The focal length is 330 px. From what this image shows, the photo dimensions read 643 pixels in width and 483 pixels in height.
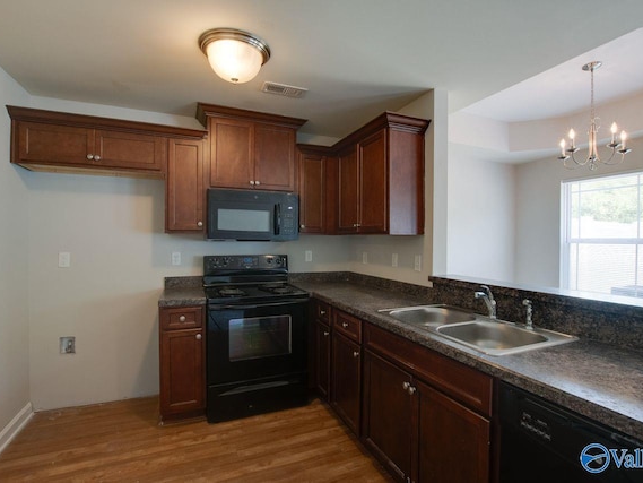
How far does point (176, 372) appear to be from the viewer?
2.47m

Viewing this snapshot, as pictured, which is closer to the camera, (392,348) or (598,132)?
(392,348)

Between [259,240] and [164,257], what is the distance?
872mm

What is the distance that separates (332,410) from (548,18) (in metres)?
2.84

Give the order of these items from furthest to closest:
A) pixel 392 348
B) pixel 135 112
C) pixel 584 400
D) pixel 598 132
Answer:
pixel 598 132, pixel 135 112, pixel 392 348, pixel 584 400

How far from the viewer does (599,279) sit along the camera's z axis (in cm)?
402

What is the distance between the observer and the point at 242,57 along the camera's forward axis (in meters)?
1.84

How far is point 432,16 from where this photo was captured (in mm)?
1635

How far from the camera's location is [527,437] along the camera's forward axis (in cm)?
112

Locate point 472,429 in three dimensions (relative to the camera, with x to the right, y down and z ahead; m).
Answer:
(0.61, 0.75, 1.32)

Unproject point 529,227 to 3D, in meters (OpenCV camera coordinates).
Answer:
(2.97, -0.19, 4.69)

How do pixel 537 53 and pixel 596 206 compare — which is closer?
pixel 537 53

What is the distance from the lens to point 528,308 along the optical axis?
5.54ft

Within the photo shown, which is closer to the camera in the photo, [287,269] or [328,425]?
[328,425]

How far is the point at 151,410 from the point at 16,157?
2126 mm

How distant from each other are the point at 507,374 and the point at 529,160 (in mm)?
4371

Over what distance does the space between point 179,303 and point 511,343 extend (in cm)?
216

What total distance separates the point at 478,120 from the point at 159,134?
352cm

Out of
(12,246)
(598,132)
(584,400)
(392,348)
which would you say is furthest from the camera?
(598,132)

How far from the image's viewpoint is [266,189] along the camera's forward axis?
296 centimetres

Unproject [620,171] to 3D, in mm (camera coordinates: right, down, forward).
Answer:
(3416, -799, 3725)

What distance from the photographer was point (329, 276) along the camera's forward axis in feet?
11.7

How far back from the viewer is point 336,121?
3138 millimetres
